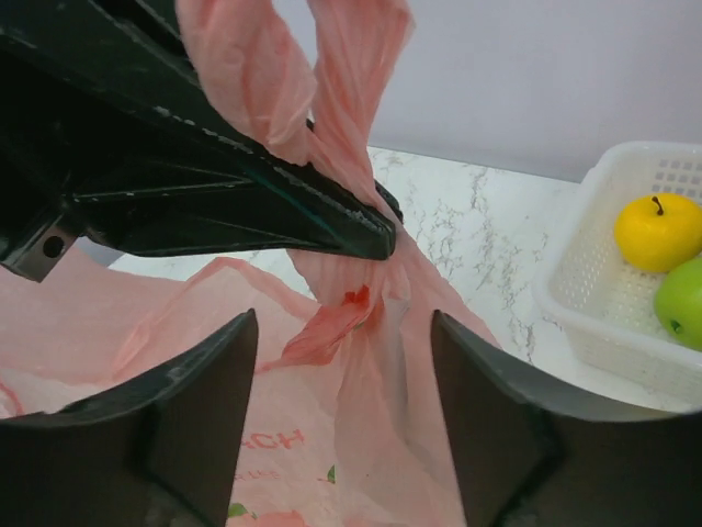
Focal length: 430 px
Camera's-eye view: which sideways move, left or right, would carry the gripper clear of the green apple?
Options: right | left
left
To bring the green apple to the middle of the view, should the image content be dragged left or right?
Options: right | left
left
